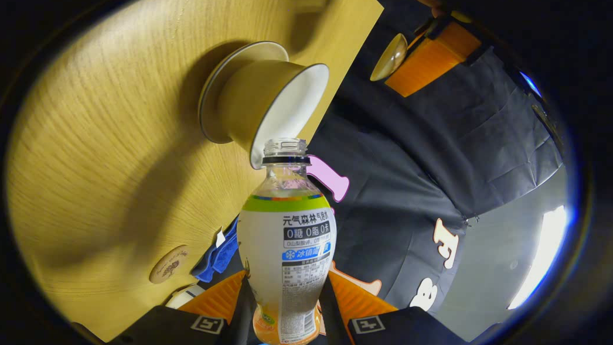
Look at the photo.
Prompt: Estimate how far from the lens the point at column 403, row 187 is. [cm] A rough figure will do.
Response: about 100cm

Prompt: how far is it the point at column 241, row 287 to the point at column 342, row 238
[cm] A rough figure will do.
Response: about 73cm

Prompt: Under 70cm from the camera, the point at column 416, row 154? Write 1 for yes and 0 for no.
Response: 0

